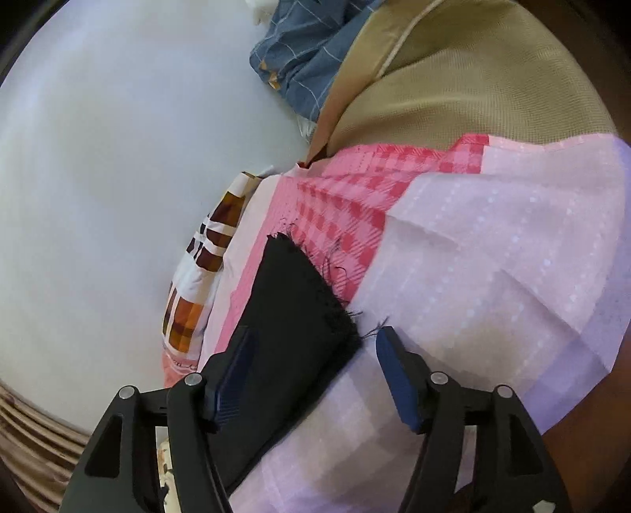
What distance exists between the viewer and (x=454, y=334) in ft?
0.280

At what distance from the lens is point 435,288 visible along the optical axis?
10.1cm

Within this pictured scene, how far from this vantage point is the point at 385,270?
0.130 m

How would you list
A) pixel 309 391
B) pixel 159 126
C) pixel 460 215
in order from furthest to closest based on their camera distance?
1. pixel 159 126
2. pixel 309 391
3. pixel 460 215

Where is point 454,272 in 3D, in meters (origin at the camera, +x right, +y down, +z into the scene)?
(0.061, 0.002, 0.093)

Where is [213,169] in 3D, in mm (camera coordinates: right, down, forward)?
(-288, -281, 617)

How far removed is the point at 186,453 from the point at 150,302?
82.6 cm

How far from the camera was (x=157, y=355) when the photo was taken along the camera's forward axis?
0.752 metres

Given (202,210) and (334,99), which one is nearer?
(334,99)

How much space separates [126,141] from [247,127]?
0.379 meters

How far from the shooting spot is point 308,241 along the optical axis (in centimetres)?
23.2

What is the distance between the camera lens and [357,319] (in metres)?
0.140

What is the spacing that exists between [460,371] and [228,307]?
17.78 inches

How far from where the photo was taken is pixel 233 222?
56.4cm

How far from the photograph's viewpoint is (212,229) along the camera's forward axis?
57.2cm

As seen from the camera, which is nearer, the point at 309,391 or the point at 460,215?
the point at 460,215

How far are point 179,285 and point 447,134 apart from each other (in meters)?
0.695
